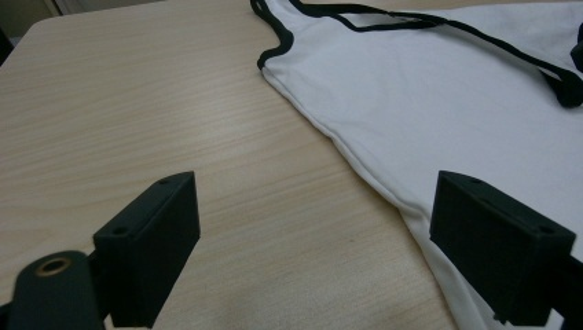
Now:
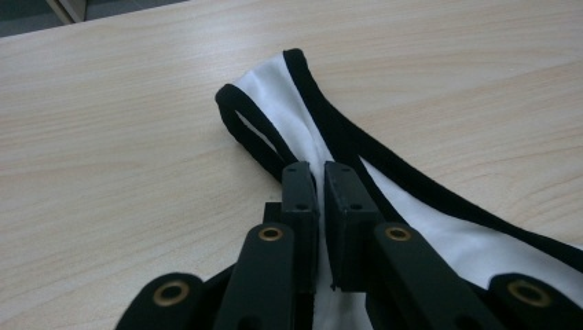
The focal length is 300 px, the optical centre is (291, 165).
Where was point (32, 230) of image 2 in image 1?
[189, 32]
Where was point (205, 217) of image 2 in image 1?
[256, 26]
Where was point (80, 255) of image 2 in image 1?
[210, 34]
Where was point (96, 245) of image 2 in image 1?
[215, 33]
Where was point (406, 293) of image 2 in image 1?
on the gripper
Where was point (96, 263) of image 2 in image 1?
[217, 35]
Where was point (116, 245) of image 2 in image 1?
[223, 32]
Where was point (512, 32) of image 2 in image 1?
out of view
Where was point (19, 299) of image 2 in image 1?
[191, 42]
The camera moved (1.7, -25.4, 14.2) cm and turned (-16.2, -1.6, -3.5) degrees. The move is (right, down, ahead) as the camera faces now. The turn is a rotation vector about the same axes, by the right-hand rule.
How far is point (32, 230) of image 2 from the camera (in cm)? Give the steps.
Same point in image 1: (189, 32)
Lens distortion: small
With the camera's turn undone = (189, 32) rotated by (16.2, 1.6, 3.5) degrees = (192, -93)
Disparity in y = -93 - 230 = -323 px
Pixels from centre = -93 - 165 = -258 px
Depth = (focal length × move down - pixels from centre × move ahead) / disparity = (300 × (-25.4) - (-258) × 14.2) / (-323) = (-7620 - (-3663.6)) / (-323) = -3956.4 / (-323) = 12.2 cm
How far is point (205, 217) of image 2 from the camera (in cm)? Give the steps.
Same point in image 1: (256, 26)
Lens distortion: small
With the camera's turn undone = (256, 26) rotated by (16.2, 1.6, 3.5) degrees = (271, -98)
Disparity in y = -98 - 217 = -315 px
Pixels from centre = -98 - 165 = -263 px
Depth = (focal length × move down - pixels from centre × move ahead) / disparity = (300 × (-25.4) - (-263) × 14.2) / (-315) = (-7620 - (-3734.6)) / (-315) = -3885.4 / (-315) = 12.3 cm
